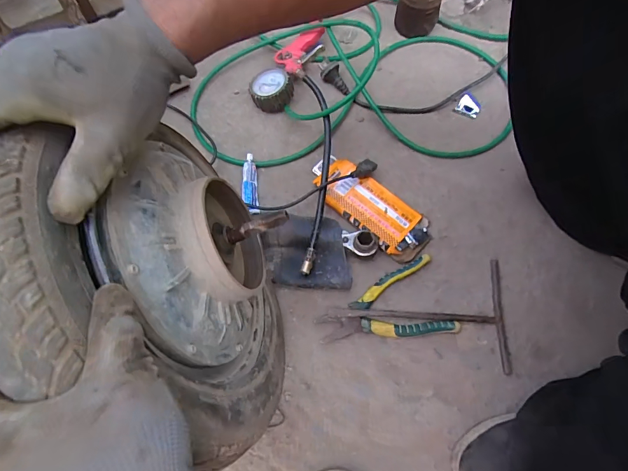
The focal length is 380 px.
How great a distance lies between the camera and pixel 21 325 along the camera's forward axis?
0.19 meters

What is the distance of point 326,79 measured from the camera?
669 mm

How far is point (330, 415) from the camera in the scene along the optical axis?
1.586 feet

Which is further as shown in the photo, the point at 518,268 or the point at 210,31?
the point at 518,268

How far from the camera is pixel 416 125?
2.166 feet

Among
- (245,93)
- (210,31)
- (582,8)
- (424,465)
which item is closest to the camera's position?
(210,31)

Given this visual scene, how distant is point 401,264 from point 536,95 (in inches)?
10.85

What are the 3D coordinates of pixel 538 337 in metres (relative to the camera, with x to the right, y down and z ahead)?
(0.308, 0.140, 0.531)

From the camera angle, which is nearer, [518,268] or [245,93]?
[518,268]

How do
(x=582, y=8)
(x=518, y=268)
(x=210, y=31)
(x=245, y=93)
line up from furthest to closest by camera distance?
(x=245, y=93) → (x=518, y=268) → (x=582, y=8) → (x=210, y=31)

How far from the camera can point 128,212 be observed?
10.97 inches

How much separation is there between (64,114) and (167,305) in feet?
0.47

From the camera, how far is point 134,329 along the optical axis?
21.5 cm

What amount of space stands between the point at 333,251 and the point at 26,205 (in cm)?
39.0

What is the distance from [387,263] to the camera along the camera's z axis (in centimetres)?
55.9

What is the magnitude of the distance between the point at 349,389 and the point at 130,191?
367 mm

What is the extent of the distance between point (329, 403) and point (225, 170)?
0.38m

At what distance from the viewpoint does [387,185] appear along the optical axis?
60.8 centimetres

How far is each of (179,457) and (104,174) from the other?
6.72 inches

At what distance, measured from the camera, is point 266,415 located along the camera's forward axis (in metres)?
0.34

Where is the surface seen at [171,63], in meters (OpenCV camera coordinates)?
(-0.095, -0.114, 0.248)

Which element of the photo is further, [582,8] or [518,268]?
[518,268]

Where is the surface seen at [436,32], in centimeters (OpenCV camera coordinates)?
(23.5, -38.9, 73.3)
